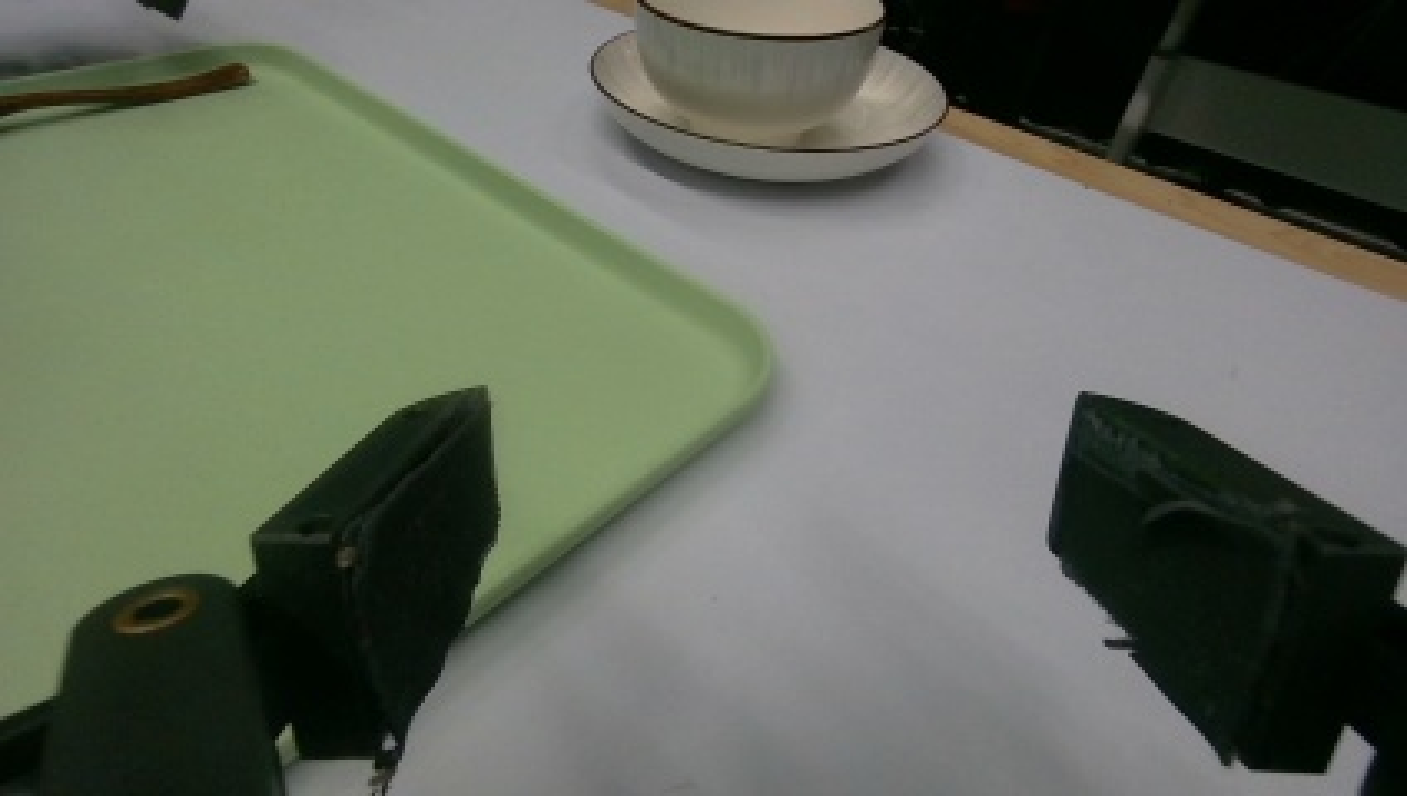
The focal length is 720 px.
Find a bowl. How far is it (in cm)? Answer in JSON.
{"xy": [754, 64], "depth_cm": 29.2}
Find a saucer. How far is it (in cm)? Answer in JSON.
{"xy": [900, 77], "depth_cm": 36.9}
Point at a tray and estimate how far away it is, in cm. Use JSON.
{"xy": [280, 266], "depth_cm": 26.7}
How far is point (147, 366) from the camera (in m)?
0.225
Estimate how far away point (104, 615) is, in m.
0.060
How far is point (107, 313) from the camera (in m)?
0.241
